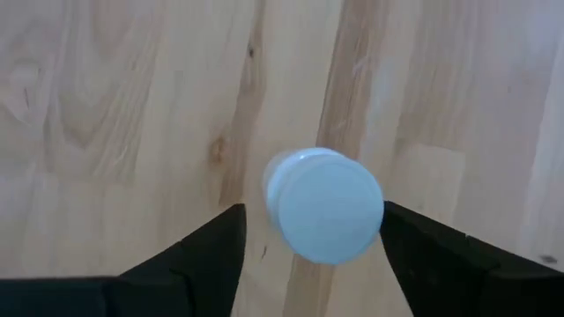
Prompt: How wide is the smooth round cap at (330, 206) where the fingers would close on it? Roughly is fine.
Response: approx. 3 cm

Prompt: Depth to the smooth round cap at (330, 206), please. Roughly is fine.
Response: approx. 9 cm

